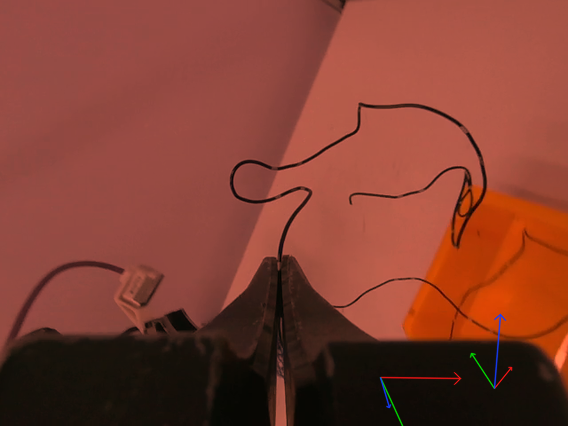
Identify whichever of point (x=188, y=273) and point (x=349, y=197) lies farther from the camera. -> point (x=188, y=273)
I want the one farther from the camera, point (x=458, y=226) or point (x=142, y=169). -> point (x=142, y=169)
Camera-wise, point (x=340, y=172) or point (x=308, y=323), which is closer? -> point (x=308, y=323)
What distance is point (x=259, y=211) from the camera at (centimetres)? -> 79.6
